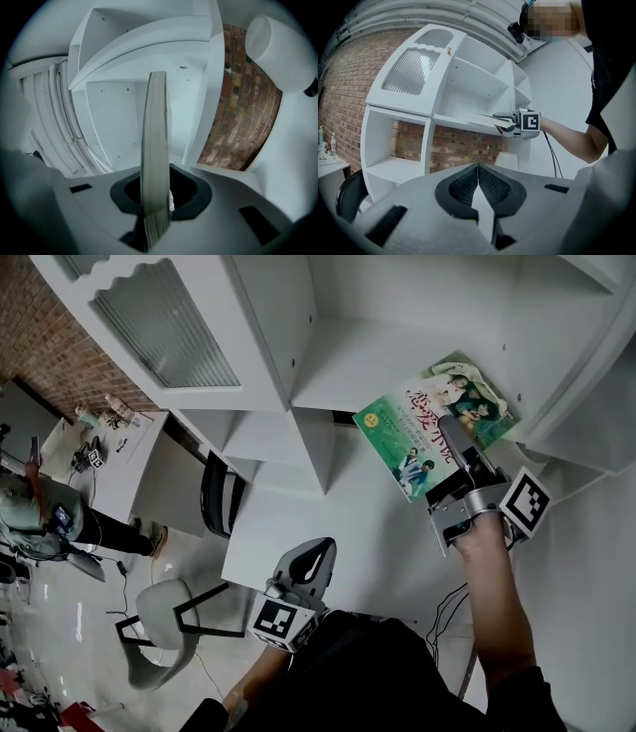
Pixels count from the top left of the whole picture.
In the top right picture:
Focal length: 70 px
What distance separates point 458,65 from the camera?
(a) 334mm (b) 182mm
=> (a) 334mm
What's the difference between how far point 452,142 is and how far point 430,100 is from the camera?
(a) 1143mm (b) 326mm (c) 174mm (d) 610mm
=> (b) 326mm
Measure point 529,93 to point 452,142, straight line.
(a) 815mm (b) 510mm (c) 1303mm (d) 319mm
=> (a) 815mm
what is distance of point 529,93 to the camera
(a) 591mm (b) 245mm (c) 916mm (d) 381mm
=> (a) 591mm
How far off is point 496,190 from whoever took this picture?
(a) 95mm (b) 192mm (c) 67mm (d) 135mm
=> (c) 67mm
